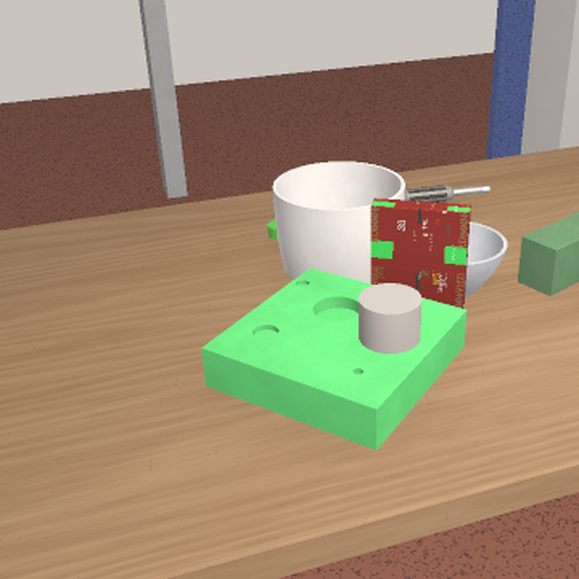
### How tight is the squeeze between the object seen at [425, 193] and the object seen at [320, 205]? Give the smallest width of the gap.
100 mm.

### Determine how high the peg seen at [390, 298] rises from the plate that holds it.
35 mm.

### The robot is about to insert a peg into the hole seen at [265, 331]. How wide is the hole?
21 mm.

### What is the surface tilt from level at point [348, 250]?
86°.

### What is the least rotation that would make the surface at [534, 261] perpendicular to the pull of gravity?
90°.

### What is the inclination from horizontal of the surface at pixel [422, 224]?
90°.

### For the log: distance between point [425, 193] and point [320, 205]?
153 mm.

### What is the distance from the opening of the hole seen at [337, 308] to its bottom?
11 mm.

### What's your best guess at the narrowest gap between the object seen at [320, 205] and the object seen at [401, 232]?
30 mm.

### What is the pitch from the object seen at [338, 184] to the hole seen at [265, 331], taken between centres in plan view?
198 mm.

